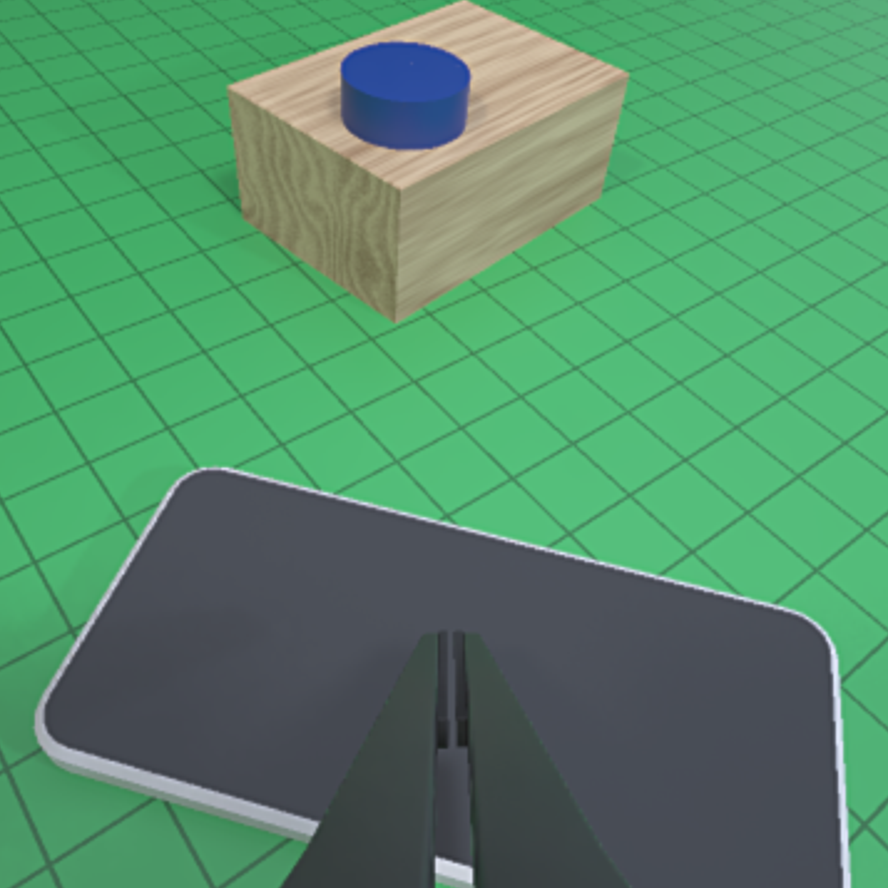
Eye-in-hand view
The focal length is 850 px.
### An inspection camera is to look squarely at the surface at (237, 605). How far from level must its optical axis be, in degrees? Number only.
90

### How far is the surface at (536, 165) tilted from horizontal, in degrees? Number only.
90

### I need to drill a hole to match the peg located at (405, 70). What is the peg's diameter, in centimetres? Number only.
3.5

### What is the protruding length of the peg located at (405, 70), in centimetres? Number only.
1.3

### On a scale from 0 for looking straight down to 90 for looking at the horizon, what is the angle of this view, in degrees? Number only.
42

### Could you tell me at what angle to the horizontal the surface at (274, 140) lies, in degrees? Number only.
90

